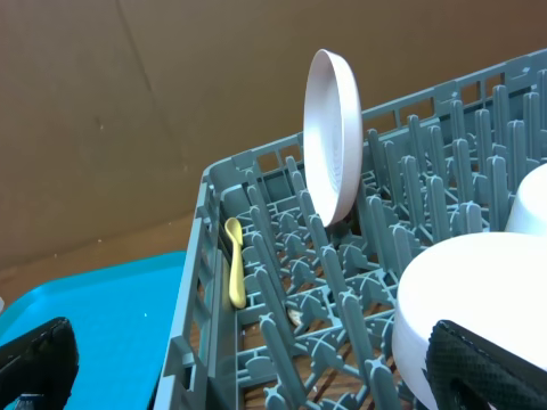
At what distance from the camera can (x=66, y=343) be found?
8.8 centimetres

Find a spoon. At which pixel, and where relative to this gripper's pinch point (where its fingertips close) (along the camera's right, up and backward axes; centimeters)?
(235,268), offset (-3.6, -3.4, -30.3)

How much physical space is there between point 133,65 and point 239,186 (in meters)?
0.24

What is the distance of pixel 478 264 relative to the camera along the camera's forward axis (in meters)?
0.21

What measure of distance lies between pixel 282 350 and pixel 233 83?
1.359 feet

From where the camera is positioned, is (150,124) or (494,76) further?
(150,124)

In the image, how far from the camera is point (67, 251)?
2.207 feet

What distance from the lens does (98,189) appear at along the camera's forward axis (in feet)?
2.05

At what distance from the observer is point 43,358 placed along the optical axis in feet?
0.26

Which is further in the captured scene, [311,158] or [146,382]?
[311,158]

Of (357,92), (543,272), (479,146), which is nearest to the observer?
(543,272)

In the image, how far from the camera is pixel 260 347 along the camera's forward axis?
308 mm

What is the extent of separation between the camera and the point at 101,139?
583 mm

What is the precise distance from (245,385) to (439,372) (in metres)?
0.24

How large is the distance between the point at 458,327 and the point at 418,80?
0.55 metres

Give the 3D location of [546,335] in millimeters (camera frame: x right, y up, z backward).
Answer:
(118, -57, -167)

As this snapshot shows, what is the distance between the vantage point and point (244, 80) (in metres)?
0.55

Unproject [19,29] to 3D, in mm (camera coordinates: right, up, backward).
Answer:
(-364, 253, -503)
